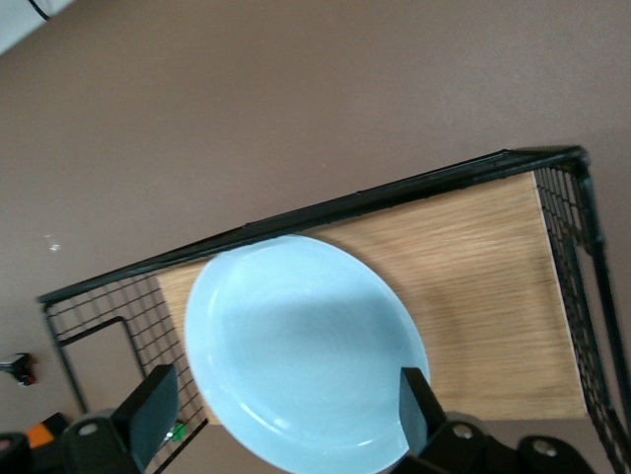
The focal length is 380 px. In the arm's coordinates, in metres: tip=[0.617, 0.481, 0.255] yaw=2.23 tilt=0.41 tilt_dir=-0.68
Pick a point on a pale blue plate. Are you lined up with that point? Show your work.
Pale blue plate: pixel (301, 340)
Where the gripper would land: (351, 307)
Gap right in the picture ≈ -0.036 m
Gap up in the picture ≈ -0.028 m
Picture right, in the arm's axes = (cos(yaw), sin(yaw)) = (cos(2.23), sin(2.23)) = (-0.612, 0.790)
Picture up, in the arm's axes = (-sin(yaw), cos(yaw)) = (-0.790, -0.612)
Move = gap right · picture right + gap up · picture up = -0.036 · (-0.612, 0.790) + (-0.028) · (-0.790, -0.612) = (0.044, -0.011) m
Target = tip + move = (0.617, 0.481) + (0.044, -0.011) = (0.661, 0.470) m
Distance to move = √(0.044² + (-0.011)²) = 0.045 m
Lined up (within 0.02 m)? 0.045 ≥ 0.02, so no
